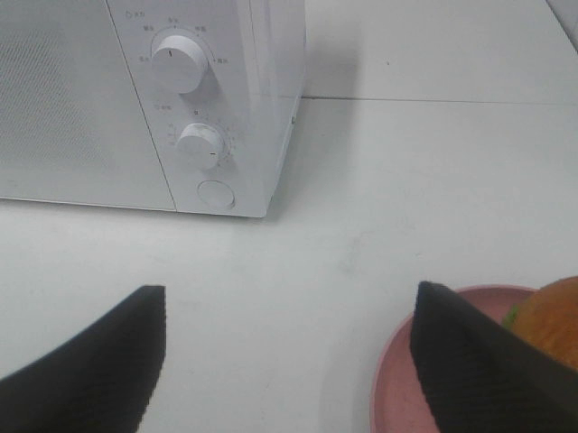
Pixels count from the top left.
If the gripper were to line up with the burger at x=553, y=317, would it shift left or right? For the burger at x=553, y=317, it's right.
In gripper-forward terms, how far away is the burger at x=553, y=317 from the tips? The burger at x=553, y=317: 4.9 inches.
